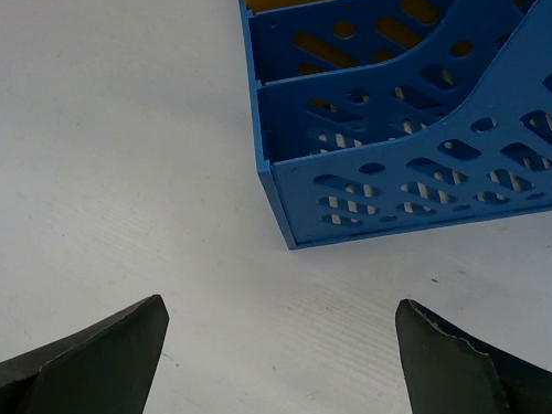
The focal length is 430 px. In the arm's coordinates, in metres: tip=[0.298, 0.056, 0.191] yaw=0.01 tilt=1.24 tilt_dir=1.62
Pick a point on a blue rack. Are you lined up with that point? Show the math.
Blue rack: pixel (495, 110)
Where the gripper would land if lowered vertically: (310, 366)
Error right in the image ≈ 0.095 m
Error up in the image ≈ 0.101 m
Image right, in the arm's axes = (cos(yaw), sin(yaw)) = (cos(0.01), sin(0.01)) = (1.000, 0.010)
Image up, in the arm's axes = (-sin(yaw), cos(yaw)) = (-0.010, 1.000)
Move = error right × image right + error up × image up = 0.095 × (1.000, 0.010) + 0.101 × (-0.010, 1.000) = (0.094, 0.102) m
Target = tip + move = (0.298, 0.056) + (0.094, 0.102) = (0.392, 0.158) m
Length of the move = √(0.094² + 0.102²) = 0.139 m
Lined up (within 0.02 m)? 0.139 ≥ 0.02, so no
